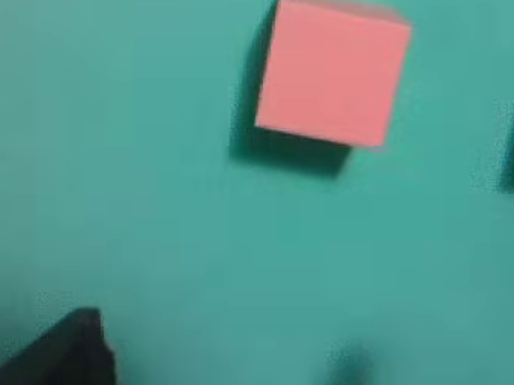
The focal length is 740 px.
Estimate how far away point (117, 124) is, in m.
0.209
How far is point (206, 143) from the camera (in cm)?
20.9
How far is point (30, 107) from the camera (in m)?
0.207
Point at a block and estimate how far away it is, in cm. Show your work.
Location: (335, 56)
Endpoints: (268, 57), (396, 83)
Apparent span = sqrt((396 - 268)**2 + (83 - 57)**2) = 131 px
Actual span ~ 3.1 cm
Distance = focal length * actual span / apparent span = 740 * 3.1 / 131 = 17.5 cm
